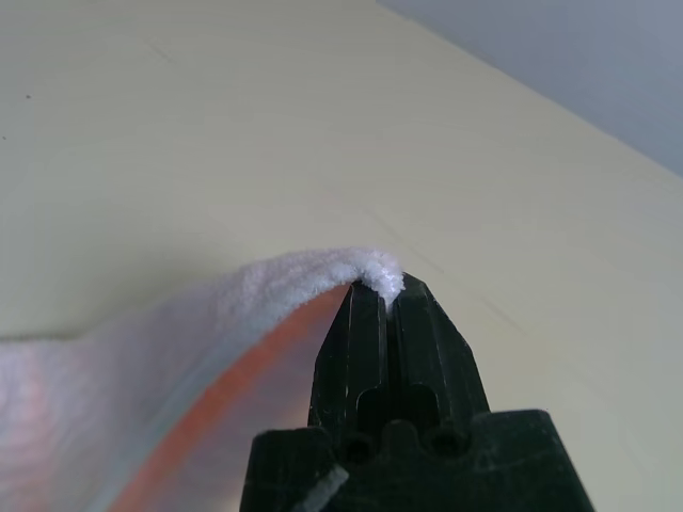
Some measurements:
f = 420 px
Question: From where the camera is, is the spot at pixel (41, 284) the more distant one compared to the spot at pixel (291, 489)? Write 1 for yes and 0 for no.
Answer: 1

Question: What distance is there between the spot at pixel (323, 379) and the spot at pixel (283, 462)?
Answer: 2.3 cm

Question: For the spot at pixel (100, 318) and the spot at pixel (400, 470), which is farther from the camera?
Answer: The spot at pixel (100, 318)

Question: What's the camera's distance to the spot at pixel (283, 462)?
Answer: 6.6 cm

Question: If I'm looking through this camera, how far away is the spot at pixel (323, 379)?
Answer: 8.8 cm

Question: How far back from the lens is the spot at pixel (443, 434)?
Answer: 7.0 cm

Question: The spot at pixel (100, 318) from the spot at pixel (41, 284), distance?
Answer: 4.6 cm

